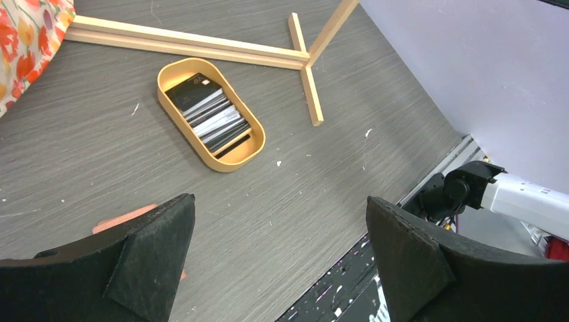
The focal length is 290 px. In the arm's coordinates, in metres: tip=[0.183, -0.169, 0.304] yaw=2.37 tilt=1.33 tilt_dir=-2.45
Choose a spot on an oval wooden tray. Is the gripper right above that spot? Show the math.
Oval wooden tray: pixel (176, 72)
Going straight down, the gripper lands at: (196, 260)
Gap right in the picture ≈ -0.069 m
Gap up in the picture ≈ 0.280 m
Picture right, in the arm's axes = (cos(yaw), sin(yaw)) = (cos(2.37), sin(2.37)) = (-0.717, 0.697)
Picture up, in the arm's axes = (-sin(yaw), cos(yaw)) = (-0.697, -0.717)
Move = gap right × picture right + gap up × picture up = -0.069 × (-0.717, 0.697) + 0.280 × (-0.697, -0.717) = (-0.146, -0.249) m
New position = tip + move = (0.183, -0.169) + (-0.146, -0.249) = (0.037, -0.418) m
Length of the move = √((-0.146)² + (-0.249)²) = 0.289 m
Lined up (within 0.02 m)? 0.289 ≥ 0.02, so no
